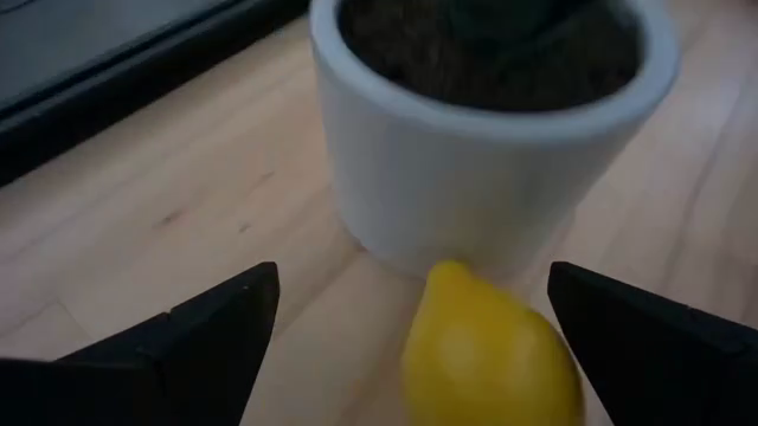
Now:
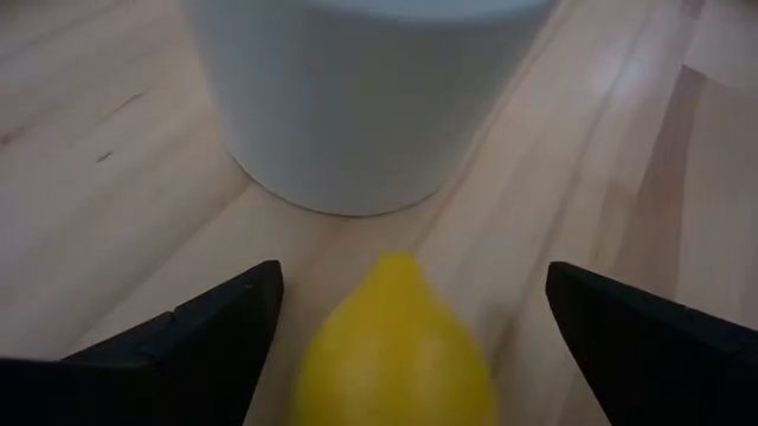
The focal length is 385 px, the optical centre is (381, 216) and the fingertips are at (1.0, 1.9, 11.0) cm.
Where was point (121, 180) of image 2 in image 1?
[255, 249]
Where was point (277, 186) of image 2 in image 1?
[382, 249]
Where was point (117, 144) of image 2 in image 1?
[253, 218]
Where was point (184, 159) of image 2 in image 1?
[306, 230]
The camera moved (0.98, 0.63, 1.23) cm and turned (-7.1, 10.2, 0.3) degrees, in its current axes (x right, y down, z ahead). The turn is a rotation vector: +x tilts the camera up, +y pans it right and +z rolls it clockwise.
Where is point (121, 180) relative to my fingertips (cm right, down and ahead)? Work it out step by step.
Same point in image 1: (255, 249)
Lens distortion: small
Corrected for the turn = (255, 249) rotated by (7.1, -10.2, -0.3) degrees = (174, 203)
Shift in x = 174 − 121 = 53 px
Pixels from centre = 174 − 381 = -207 px
Depth = (focal length × move right − pixels from centre × move ahead) ÷ shift = (385 × 0.98 − (-207) × 1.23) ÷ 53 = (377.3 − (-254.61)) ÷ 53 = 631.91 ÷ 53 = 11.9 cm
Right of the camera = (x − centre x) × depth ÷ focal length = (121 − 381) × 11.9 ÷ 385 = -8.0 cm
Down from the camera = (y − centre y) × depth ÷ focal length = (180 − 216) × 11.9 ÷ 385 = -1.1 cm
From the fingertips = (right, down, depth) − fingertips = (-8.0, -1.1, 11.9) − (1.0, 1.9, 11.0) = (-9.0, -3.0, 0.9) cm
Between the fingers? no
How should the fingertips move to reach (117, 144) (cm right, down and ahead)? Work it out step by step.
Same point in image 1: (253, 218)
Lens distortion: small
Corrected for the turn = (253, 218) rotated by (7.1, -10.2, -0.3) degrees = (170, 169)
Shift in x = 170 − 117 = 53 px
Pixels from centre = 170 − 381 = -211 px
Depth = (focal length × move right − pixels from centre × move ahead) ÷ shift = (385 × 0.98 − (-211) × 1.23) ÷ 53 = (377.3 − (-259.53)) ÷ 53 = 636.83 ÷ 53 = 12.0 cm
Right of the camera = (x − centre x) × depth ÷ focal length = (117 − 381) × 12.0 ÷ 385 = -8.2 cm
Down from the camera = (y − centre y) × depth ÷ focal length = (144 − 216) × 12.0 ÷ 385 = -2.2 cm
From the fingertips = (right, down, depth) − fingertips = (-8.2, -2.2, 12.0) − (1.0, 1.9, 11.0) = (-9.2, -4.1, 1.0) cm
Between the fingers? no
